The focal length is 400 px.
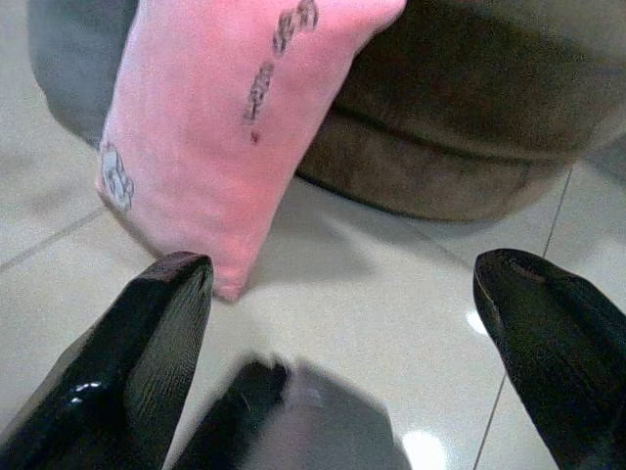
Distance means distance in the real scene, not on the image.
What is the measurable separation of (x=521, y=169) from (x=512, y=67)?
188 mm

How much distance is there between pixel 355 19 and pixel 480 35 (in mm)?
147

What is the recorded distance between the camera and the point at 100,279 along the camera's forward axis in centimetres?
50.6

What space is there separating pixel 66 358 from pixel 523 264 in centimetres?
8.6

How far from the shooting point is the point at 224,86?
377 mm

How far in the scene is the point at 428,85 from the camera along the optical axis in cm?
45.6

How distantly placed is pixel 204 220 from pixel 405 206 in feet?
1.07

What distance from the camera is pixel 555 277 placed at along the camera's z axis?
0.247 ft

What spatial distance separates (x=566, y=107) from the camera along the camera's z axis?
464mm

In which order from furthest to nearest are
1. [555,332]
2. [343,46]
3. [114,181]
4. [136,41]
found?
[114,181]
[136,41]
[343,46]
[555,332]

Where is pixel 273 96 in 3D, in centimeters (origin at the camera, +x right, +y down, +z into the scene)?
(-3.6, -12.7, 37.4)

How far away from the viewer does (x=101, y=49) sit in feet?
1.84

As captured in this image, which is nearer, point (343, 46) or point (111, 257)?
point (343, 46)

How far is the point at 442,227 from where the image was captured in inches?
28.57

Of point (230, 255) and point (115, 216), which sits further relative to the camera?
point (115, 216)

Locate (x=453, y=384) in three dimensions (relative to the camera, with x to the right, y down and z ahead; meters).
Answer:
(0.188, 0.201, 0.533)

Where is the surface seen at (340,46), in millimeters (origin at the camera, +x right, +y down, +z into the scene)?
(26, -165, 356)

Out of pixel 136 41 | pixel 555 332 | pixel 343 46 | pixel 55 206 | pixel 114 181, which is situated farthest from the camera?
pixel 55 206

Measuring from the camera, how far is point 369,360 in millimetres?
524

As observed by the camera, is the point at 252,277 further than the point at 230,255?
Yes

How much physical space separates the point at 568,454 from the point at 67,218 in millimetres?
615

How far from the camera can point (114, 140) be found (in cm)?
47.6

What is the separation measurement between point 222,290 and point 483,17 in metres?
0.42
